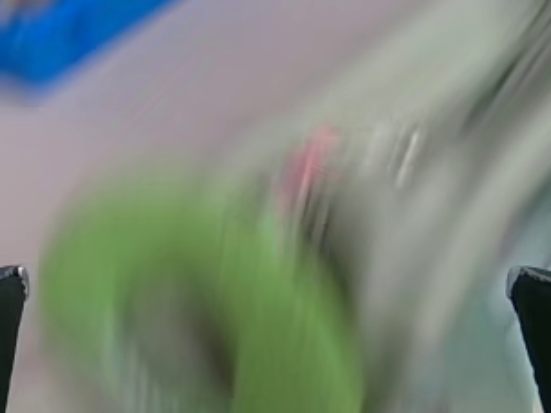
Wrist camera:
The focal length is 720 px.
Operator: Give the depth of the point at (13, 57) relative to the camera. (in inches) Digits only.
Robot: 18
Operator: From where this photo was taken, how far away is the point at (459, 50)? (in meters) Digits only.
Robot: 0.23
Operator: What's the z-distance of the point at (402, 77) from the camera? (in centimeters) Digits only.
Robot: 22
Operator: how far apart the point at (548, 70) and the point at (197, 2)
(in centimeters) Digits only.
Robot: 41
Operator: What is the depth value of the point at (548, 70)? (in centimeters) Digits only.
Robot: 22
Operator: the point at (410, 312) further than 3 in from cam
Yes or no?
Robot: yes
